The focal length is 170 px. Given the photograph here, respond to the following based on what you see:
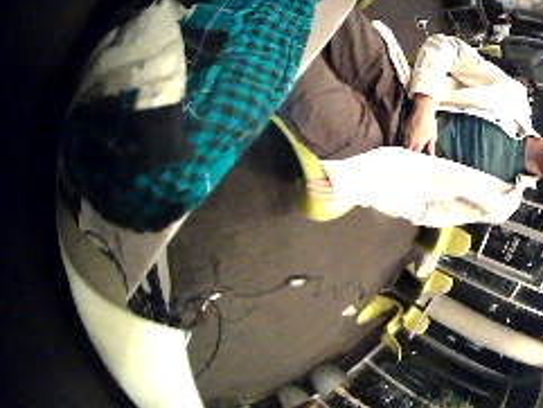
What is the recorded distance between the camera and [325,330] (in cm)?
164.5

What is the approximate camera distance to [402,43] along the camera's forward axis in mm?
750

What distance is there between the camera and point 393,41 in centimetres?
27.2

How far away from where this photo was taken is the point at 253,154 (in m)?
0.869

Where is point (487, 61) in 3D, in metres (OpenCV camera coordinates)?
(0.488, -0.407, 0.085)

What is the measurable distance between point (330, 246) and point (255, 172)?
78.2 centimetres

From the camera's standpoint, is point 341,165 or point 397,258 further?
point 397,258

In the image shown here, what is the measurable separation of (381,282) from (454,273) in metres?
1.877

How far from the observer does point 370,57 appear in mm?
281

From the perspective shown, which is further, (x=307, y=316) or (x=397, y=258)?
(x=397, y=258)

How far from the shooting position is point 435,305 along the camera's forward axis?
177.5 cm

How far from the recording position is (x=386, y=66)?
0.284 metres

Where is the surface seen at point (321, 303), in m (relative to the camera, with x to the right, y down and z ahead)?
(0.375, 0.933, 1.436)

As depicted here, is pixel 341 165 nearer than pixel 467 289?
Yes

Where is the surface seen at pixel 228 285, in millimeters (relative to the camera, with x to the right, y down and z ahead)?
(-298, 483, 1065)

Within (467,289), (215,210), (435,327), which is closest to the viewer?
(215,210)

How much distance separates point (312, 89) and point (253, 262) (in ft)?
3.242

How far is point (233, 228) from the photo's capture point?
3.166 feet

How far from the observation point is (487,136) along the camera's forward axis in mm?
152

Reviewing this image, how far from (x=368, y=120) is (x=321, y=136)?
12.2 centimetres

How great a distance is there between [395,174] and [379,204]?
13.6 centimetres

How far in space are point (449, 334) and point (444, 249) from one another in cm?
267.3

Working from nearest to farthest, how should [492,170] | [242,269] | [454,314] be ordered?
[492,170] → [242,269] → [454,314]
